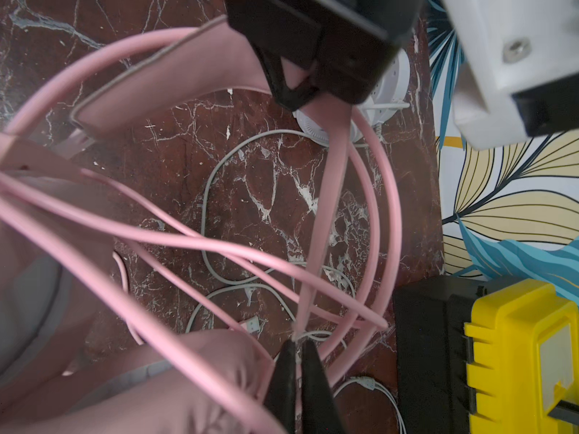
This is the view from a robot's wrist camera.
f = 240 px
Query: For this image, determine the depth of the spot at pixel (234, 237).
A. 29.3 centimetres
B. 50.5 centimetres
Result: A
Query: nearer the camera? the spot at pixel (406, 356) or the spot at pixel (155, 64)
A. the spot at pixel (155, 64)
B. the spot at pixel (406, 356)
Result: A
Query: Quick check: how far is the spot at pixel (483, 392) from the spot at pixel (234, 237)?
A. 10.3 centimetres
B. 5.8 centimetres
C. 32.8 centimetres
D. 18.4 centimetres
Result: C
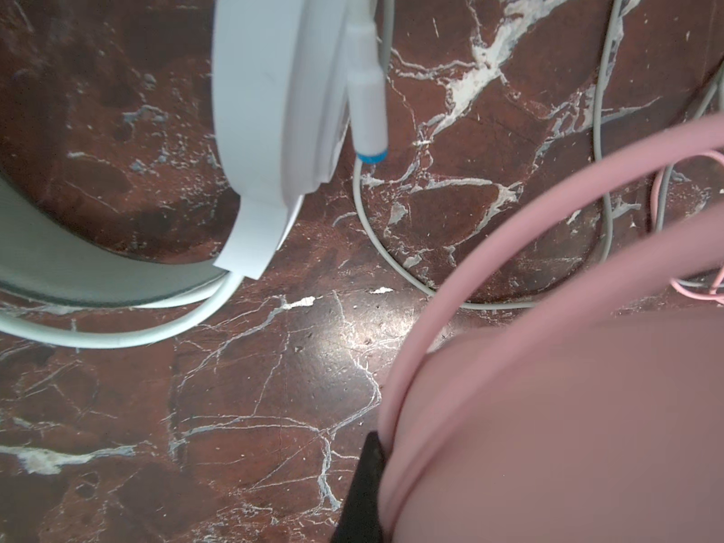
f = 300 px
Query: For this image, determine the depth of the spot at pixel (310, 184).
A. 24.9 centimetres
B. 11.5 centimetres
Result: B
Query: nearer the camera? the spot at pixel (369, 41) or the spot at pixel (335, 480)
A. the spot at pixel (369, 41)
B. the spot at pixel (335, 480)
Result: A
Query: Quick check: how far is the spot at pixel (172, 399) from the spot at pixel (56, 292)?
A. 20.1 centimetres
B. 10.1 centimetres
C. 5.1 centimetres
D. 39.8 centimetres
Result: B
